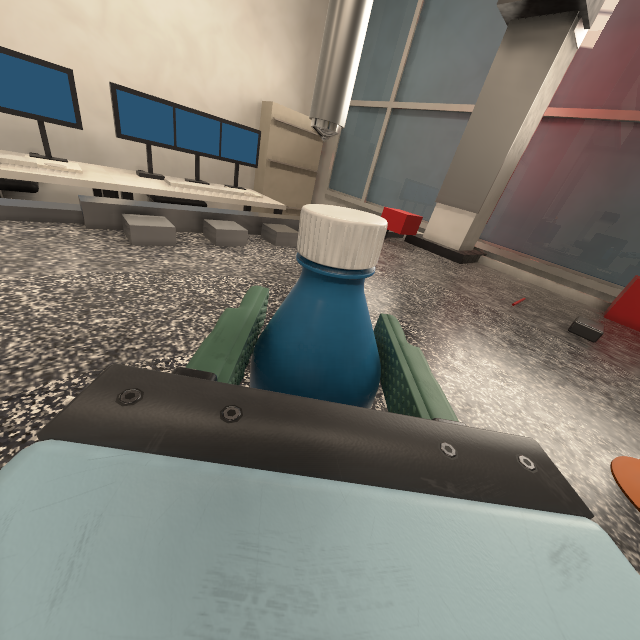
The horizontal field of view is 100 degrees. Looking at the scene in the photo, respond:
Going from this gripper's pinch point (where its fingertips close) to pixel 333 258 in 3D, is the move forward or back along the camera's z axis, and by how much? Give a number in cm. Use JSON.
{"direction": "back", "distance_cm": 6.3}

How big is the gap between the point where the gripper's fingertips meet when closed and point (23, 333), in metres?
0.533

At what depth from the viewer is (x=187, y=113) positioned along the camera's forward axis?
6.736 feet

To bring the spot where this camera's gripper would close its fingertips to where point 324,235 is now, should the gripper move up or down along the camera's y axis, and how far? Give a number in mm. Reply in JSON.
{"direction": "up", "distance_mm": 25}

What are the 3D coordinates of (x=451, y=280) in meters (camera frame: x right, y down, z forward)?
(0.646, -0.194, 1.302)

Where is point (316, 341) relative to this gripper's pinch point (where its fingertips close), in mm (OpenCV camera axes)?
(-3, 11, -52)

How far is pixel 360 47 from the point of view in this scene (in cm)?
76.2

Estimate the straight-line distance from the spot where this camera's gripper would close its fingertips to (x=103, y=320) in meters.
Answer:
0.513

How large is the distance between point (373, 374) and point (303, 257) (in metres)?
0.057

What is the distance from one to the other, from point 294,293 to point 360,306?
0.089 feet

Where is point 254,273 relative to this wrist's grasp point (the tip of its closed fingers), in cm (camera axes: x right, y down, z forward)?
(-20.4, -14.1, 66.7)

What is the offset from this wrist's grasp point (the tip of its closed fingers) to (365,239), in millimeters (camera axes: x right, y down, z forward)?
(14, -24, -65)

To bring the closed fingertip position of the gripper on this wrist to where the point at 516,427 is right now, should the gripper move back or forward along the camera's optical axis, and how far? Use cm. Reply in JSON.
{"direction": "forward", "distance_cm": 33.8}

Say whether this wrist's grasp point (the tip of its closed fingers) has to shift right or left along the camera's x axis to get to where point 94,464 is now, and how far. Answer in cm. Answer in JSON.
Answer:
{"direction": "left", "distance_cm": 3.7}

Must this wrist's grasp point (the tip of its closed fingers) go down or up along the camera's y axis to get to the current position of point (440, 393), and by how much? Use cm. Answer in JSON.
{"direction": "down", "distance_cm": 3.0}

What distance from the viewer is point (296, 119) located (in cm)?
310.5

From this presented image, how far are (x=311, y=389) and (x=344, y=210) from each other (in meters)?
0.070

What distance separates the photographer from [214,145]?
2.274 m

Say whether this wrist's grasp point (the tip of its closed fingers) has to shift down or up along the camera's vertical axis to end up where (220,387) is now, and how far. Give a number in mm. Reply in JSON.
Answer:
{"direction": "down", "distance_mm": 18}

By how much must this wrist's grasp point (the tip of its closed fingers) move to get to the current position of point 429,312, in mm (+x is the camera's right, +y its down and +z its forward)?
(361, -22, 725)
